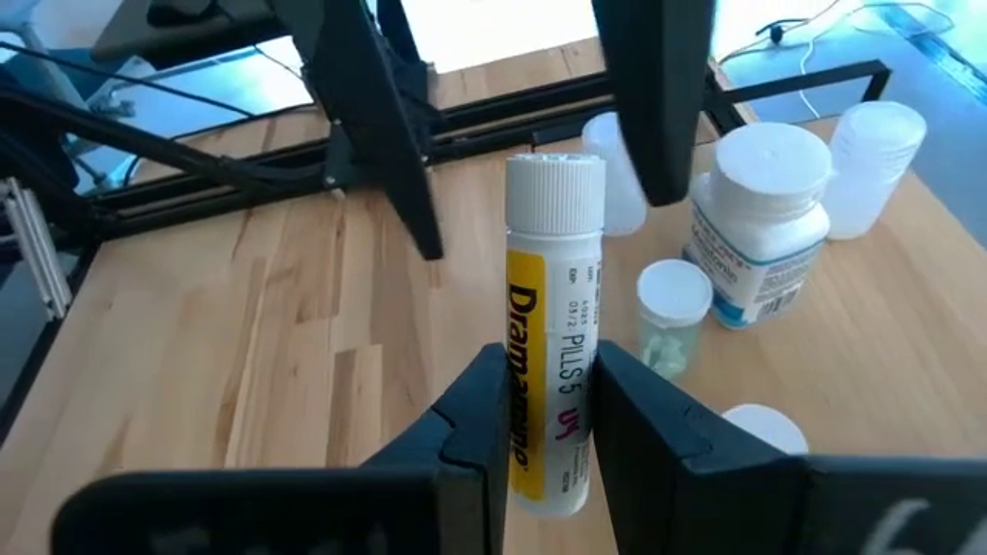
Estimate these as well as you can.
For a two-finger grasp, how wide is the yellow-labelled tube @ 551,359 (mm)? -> around 17 millimetres
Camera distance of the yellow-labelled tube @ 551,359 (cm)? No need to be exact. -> around 9 centimetres
